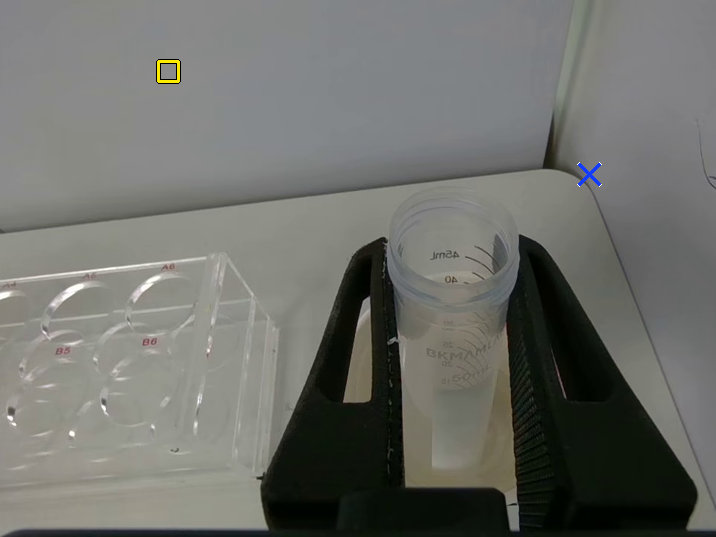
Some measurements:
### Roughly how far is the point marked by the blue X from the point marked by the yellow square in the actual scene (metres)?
0.250

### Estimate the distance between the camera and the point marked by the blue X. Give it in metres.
0.289

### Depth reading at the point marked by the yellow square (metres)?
0.274

